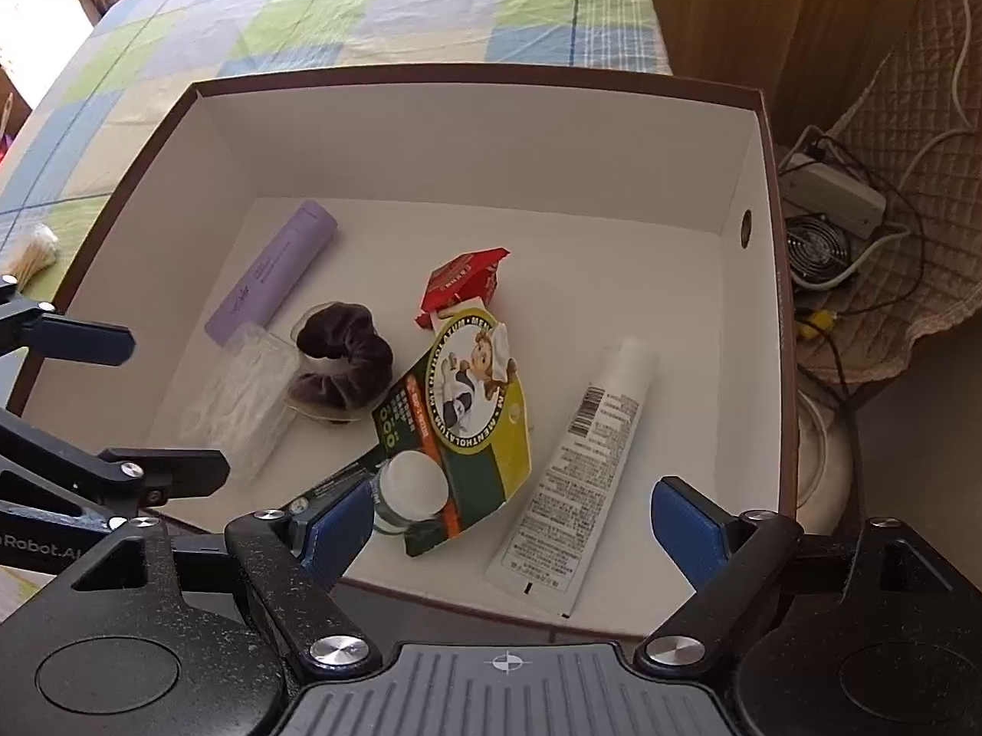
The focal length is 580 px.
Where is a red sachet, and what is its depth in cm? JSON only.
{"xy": [468, 276], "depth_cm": 28.2}
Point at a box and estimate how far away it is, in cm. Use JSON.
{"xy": [629, 192], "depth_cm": 32.3}
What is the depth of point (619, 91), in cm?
25.9
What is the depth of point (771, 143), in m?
0.226
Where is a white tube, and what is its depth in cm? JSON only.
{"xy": [544, 556], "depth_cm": 25.8}
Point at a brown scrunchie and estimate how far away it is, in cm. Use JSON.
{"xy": [344, 334], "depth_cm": 29.1}
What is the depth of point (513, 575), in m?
0.259
